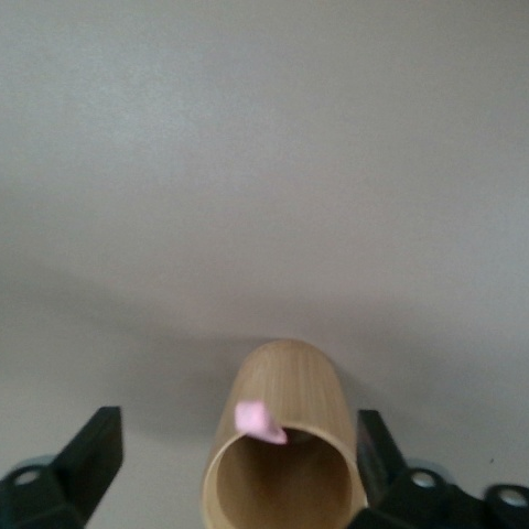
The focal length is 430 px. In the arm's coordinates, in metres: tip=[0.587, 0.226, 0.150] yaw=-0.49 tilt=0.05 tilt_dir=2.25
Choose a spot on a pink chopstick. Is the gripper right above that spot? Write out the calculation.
Pink chopstick: at (261, 420)
Where the gripper would land: (264, 326)
Offset right in the image ≈ 0.005 m
Offset up in the image ≈ -0.014 m
Image right, in the arm's axes = (cos(yaw), sin(yaw)) = (cos(-0.49), sin(-0.49)) = (0.882, -0.471)
Image up, in the arm's axes = (-sin(yaw), cos(yaw)) = (0.471, 0.882)
Move = offset right · image right + offset up · image up = 0.005 · (0.882, -0.471) + (-0.014) · (0.471, 0.882) = (-0.002, -0.015) m
Target = tip + move = (0.587, 0.226) + (-0.002, -0.015) = (0.585, 0.211) m
Length of the move = √((-0.002)² + (-0.015)²) = 0.015 m
Lined up (within 0.02 m)? 0.015 < 0.02, so yes
